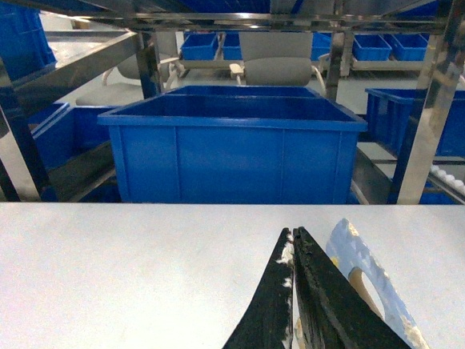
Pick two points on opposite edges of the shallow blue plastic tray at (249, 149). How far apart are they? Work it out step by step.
Real span: about 42.2 cm
Opposite edges: (112, 147), (355, 151)
Apparent span = sqrt((355 - 112)^2 + (151 - 147)^2) = 243 px
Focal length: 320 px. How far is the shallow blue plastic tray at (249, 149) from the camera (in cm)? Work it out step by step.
Depth = focal length * real span / apparent span = 320 * 42.2 / 243 = 55.6 cm
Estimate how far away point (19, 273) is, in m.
0.41
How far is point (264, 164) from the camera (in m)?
0.57
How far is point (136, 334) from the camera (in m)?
0.33
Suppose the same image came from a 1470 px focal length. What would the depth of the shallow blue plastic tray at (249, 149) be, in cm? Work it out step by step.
Depth = focal length * real span / apparent span = 1470 * 42.2 / 243 = 255.3 cm
